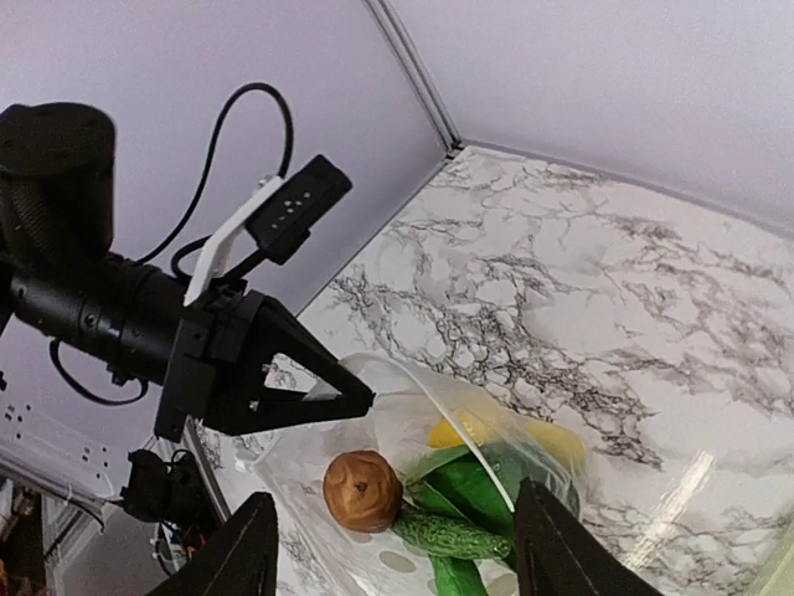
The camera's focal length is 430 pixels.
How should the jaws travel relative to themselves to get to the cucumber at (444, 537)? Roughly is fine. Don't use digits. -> Right thirty-five millimetres, then down one hundred fifty millimetres, then forward eighty-four millimetres.
